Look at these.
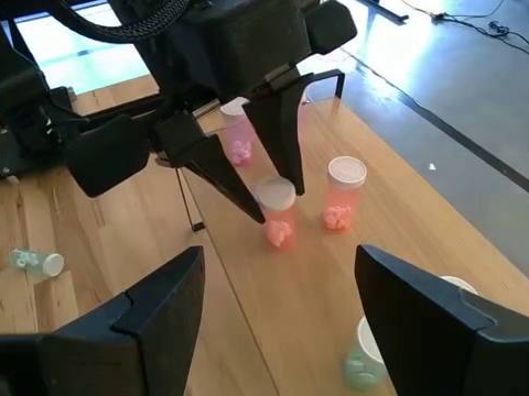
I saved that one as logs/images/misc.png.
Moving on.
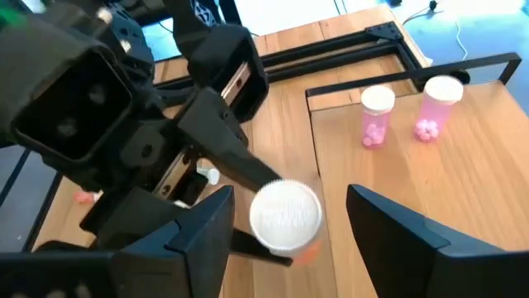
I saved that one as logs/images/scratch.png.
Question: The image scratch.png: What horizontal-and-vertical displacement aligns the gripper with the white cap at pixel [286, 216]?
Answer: left by 4 mm, then down by 2 mm

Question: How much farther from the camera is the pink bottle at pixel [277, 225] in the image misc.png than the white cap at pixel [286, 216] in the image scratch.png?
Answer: 187 mm

